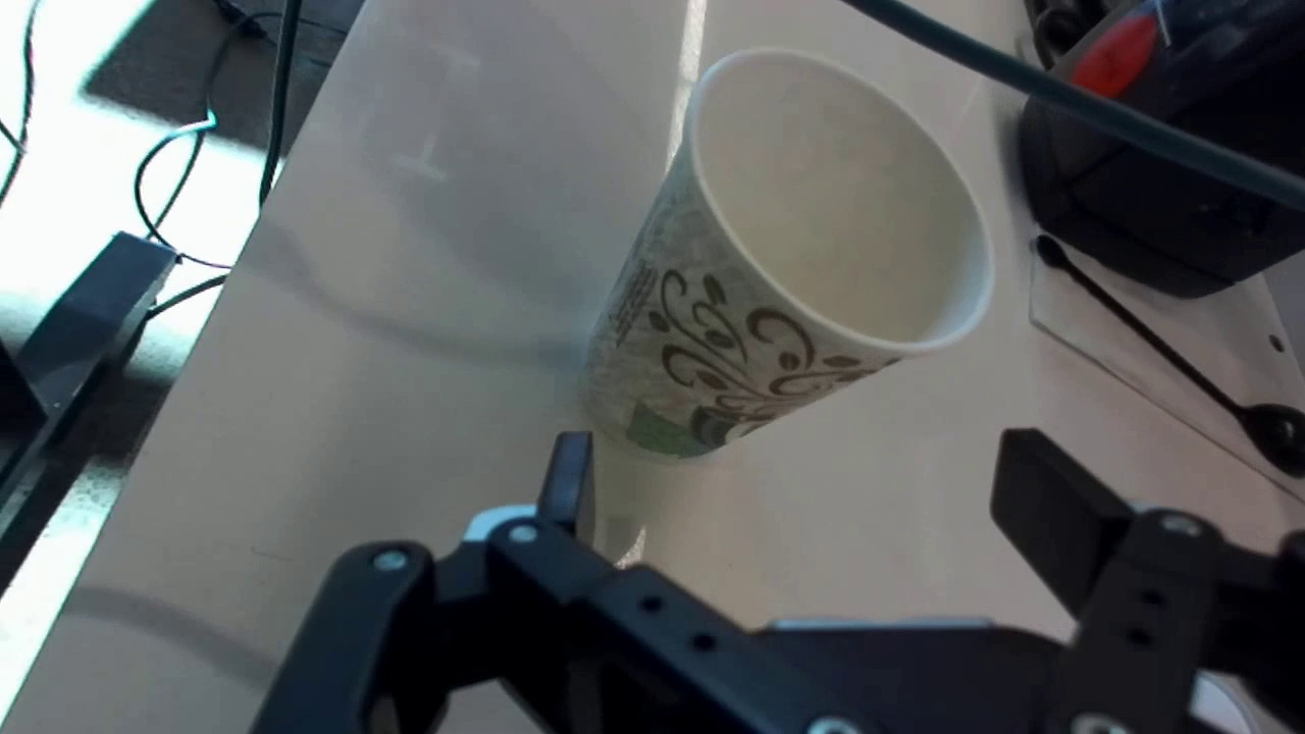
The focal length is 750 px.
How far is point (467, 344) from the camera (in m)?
0.248
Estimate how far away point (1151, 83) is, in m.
0.370
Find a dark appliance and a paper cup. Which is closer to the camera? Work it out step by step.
Dark appliance: pixel (1152, 182), depth ≈ 39.0 cm
Paper cup: pixel (705, 356), depth ≈ 18.7 cm
Comparison: 18.7 < 39.0
Answer: paper cup
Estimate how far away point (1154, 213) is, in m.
0.405
